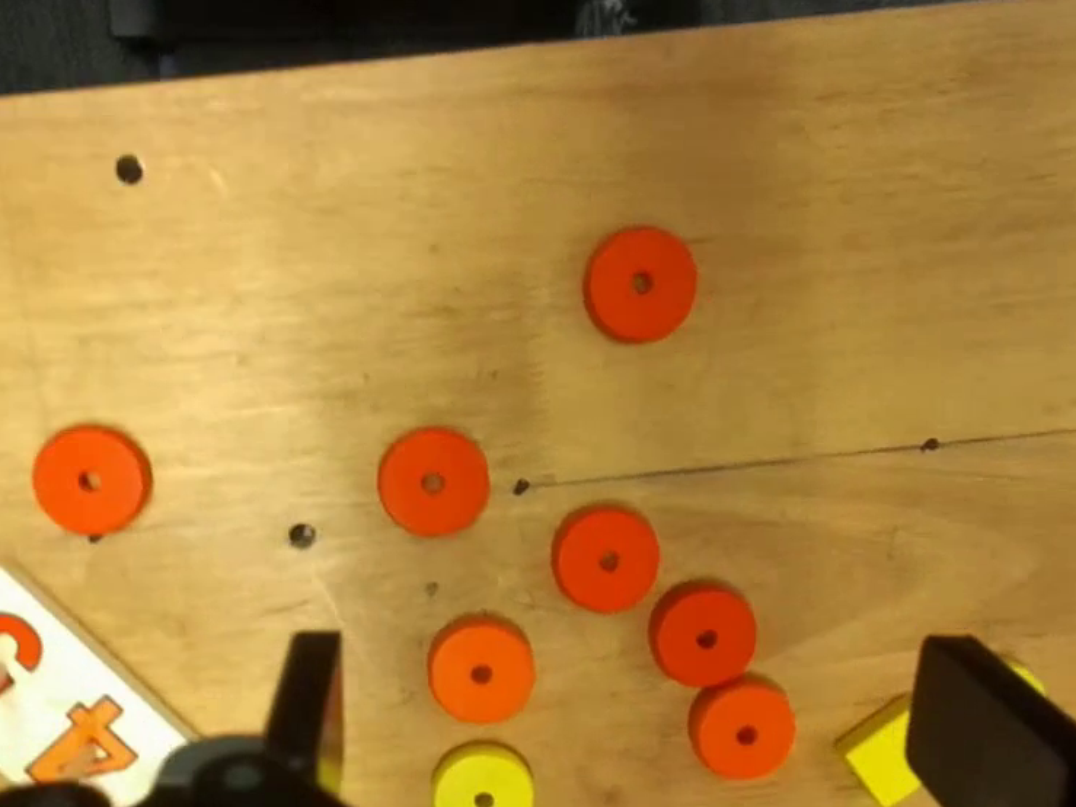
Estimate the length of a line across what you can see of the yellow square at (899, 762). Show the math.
Actual size ≈ 3.2 cm
Endpoints: (868, 717), (918, 788)
Size in the image = √((918 − 868)² + (788 − 717)²) = 87 px
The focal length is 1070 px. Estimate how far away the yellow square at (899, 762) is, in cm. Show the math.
Distance from the camera = focal length × actual size ÷ size in the image = 1070 × 3.2 ÷ 87 = 39.4 cm
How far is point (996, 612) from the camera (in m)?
0.39
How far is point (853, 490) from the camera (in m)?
0.37
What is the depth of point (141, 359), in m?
0.35
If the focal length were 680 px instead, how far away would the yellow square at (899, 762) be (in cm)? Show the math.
Distance from the camera = focal length × actual size ÷ size in the image = 680 × 3.2 ÷ 87 = 25.0 cm
